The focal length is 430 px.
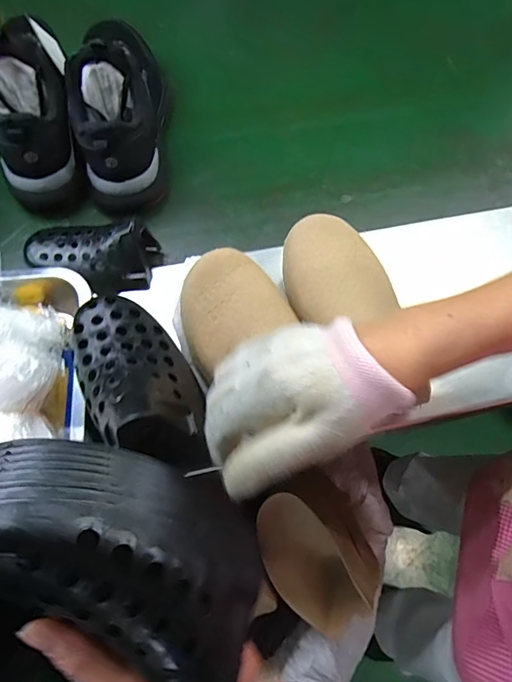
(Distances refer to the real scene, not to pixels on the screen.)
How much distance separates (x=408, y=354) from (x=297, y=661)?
54.4 centimetres

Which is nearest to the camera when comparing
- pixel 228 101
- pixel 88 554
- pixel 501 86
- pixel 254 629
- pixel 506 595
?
pixel 88 554

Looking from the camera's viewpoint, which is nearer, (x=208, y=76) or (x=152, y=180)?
(x=152, y=180)

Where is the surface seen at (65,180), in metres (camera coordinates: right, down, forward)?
(-0.232, -0.195, 0.524)

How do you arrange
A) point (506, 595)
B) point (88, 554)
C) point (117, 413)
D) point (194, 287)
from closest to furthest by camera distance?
point (88, 554) < point (117, 413) < point (194, 287) < point (506, 595)

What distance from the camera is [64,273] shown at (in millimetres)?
445

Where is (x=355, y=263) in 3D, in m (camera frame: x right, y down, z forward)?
(0.095, -0.074, 0.413)

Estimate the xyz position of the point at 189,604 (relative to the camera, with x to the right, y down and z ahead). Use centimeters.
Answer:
(-3.0, 11.9, 19.5)

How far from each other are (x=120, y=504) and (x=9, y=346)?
239 millimetres

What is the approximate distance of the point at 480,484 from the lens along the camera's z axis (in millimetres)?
658

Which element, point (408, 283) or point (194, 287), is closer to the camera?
point (194, 287)

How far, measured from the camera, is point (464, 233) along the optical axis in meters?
0.56

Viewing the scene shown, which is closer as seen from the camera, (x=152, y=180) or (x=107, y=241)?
(x=107, y=241)

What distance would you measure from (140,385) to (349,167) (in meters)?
0.45

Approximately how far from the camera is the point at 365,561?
1.911ft

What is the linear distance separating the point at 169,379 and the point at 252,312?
10.1cm

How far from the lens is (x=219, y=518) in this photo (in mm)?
232

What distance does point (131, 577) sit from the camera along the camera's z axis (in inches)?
7.36

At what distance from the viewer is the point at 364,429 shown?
233mm

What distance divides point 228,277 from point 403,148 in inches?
15.26

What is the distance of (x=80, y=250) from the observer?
489 mm

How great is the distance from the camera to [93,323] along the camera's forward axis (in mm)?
352

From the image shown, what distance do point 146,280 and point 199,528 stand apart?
33.4 cm
